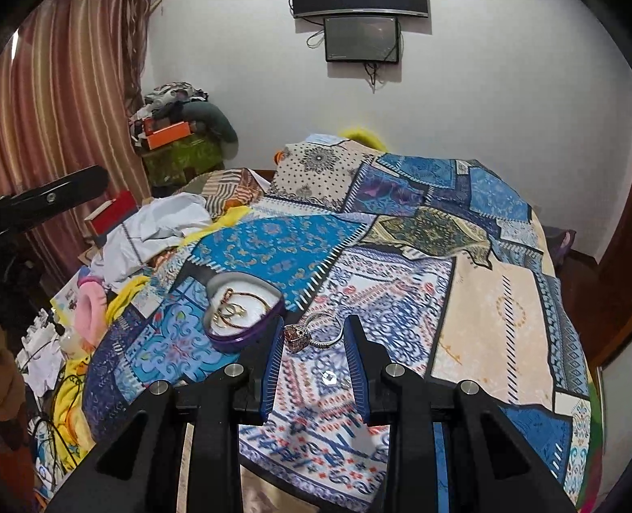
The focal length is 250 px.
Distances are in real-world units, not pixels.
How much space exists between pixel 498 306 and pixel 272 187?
1.986ft

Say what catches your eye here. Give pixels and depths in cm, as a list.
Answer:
- purple heart-shaped box (237, 308): 28.1 cm
- patchwork bedspread (480, 318): 24.4 cm
- orange box (168, 136): 119.9 cm
- large reddish stone (293, 338): 15.1 cm

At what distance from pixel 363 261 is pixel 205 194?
0.95 m

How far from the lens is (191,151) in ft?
4.52

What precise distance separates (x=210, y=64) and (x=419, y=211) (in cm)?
175.7

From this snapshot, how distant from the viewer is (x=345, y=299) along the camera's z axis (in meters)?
0.31

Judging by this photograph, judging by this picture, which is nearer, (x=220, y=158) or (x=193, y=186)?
(x=193, y=186)

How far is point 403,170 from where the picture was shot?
69.1 centimetres

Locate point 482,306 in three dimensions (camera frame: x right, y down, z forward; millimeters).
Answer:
(209, 61, 260)

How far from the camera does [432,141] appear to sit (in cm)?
122.1

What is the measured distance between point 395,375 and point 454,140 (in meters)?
1.50

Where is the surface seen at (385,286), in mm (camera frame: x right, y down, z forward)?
(87, 37, 305)

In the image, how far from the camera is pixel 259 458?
0.13m

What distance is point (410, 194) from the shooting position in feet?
2.08

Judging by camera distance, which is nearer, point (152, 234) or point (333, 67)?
point (152, 234)

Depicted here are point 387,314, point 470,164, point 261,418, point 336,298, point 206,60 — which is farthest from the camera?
point 206,60

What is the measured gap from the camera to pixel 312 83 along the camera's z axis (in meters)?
1.22

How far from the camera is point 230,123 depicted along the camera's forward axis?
1.54 meters
